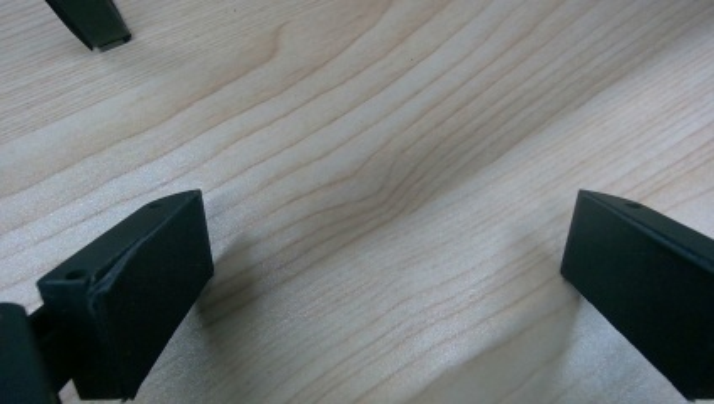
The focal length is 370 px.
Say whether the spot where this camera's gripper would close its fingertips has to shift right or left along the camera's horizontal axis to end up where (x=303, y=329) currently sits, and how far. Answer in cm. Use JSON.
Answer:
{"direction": "left", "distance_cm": 2.7}

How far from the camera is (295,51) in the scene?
0.575 feet

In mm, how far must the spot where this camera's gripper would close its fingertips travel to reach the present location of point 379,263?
27

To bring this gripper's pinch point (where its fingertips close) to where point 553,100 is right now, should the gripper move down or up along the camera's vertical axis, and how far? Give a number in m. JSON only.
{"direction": "up", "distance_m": 0.048}

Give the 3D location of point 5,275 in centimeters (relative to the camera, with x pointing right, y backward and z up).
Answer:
(-12.0, -12.5, -2.5)

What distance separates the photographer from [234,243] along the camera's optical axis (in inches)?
5.20

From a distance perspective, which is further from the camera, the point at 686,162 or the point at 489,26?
the point at 489,26

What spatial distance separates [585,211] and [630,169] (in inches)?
3.28

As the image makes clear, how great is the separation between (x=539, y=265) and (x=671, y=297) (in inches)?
2.43

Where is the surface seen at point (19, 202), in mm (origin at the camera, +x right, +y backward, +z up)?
(-127, -136, 0)

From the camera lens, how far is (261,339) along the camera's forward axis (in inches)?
4.65

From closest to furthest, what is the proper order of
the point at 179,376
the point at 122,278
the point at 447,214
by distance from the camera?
the point at 122,278, the point at 179,376, the point at 447,214

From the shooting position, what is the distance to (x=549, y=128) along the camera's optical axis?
15.8cm

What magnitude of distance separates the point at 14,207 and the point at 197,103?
0.08 meters

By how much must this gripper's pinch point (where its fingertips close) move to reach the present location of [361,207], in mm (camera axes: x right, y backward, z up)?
(-8, -28, 0)

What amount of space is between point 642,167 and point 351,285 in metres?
0.13

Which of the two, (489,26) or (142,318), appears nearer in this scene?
(142,318)

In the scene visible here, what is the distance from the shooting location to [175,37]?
17.9cm

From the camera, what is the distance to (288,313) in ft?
0.40

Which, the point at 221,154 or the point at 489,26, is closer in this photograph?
the point at 221,154

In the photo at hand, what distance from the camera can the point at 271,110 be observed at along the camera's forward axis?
0.16 m

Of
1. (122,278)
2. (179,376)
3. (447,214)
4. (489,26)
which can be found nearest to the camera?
(122,278)

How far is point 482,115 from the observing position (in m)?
0.16

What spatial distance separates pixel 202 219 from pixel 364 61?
0.12 meters

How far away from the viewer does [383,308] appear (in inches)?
4.85

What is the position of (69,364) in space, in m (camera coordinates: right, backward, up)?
(-0.048, -0.060, -0.027)

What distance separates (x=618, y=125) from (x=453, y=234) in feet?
0.31
